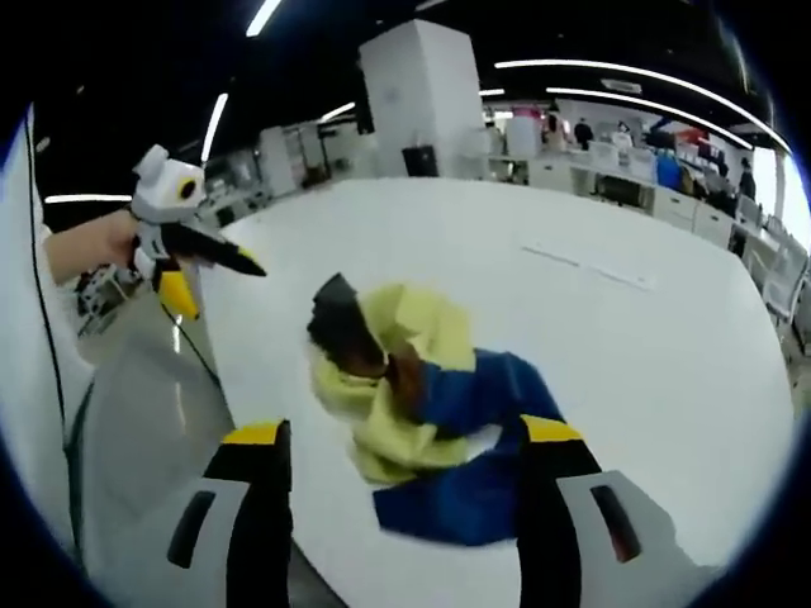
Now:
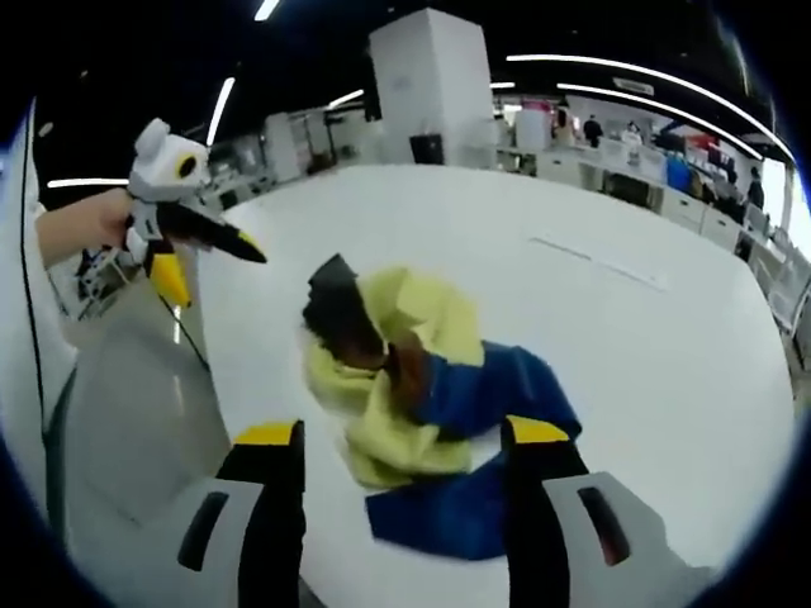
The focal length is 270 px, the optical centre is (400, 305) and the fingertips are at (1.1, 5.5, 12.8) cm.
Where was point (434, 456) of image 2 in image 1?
[432, 452]
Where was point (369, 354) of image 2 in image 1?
[370, 363]
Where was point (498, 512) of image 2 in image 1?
[507, 506]
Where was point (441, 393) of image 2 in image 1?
[436, 397]
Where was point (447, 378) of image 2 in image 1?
[442, 383]
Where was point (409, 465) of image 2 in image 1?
[412, 461]
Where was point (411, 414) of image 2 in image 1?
[410, 415]
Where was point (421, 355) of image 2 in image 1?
[417, 364]
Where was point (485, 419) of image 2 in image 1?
[479, 419]
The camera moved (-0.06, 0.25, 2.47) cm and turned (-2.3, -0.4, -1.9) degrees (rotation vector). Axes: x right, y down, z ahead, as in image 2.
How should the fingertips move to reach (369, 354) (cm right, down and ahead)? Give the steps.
Same point in image 1: (370, 363)
Lens distortion: small
Corrected for the turn = (370, 363) rotated by (2.3, 0.4, 1.9) degrees = (370, 351)
Shift in y = 351 - 354 = -3 px, too small to triangulate
Depth by eye ≈ 24.2 cm
Right of the camera = (x - centre x) · depth / focal length = (369 - 400) · 24.2 / 270 = -2.8 cm
Down from the camera = (y - centre y) · depth / focal length = (354 - 305) · 24.2 / 270 = 4.4 cm
From the fingertips = (right, down, depth) - fingertips = (-2.8, 4.4, 24.2) - (1.1, 5.5, 12.8) = (-3.9, -1.1, 11.4) cm
If I closed now, would that point be between the fingertips? no
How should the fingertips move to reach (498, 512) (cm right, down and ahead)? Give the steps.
Same point in image 1: (507, 506)
Lens distortion: too large to triangulate
Depth by eye ≈ 13.3 cm
Right of the camera ≈ 6.6 cm
Down from the camera ≈ 14.0 cm
From the fingertips = (right, down, depth) - fingertips = (6.6, 14.0, 13.3) - (1.1, 5.5, 12.8) = (5.5, 8.5, 0.5) cm
If I closed now, would that point be between the fingertips? no
